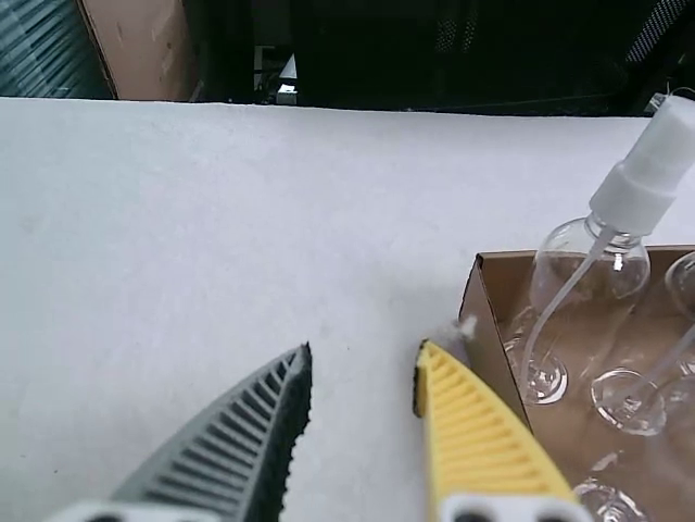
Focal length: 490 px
### What distance is the capped bottle seen at [593, 256] from the camera at (cm)?
The camera is 18.5 cm from the capped bottle seen at [593, 256].

### How far away does point [212, 37] sit from the point where this was shot (cm)?
Maybe 133.6 cm.

### Guess how far point [404, 245] is from the lens. Report lengths in cm.
Approximately 32.1 cm.

### Give me the depth of point [48, 58]. Report lengths in cm.
102.5 cm, roughly.

### What distance is there between the capped bottle seen at [593, 256] and point [71, 360] (cm)?
Just about 25.2 cm.

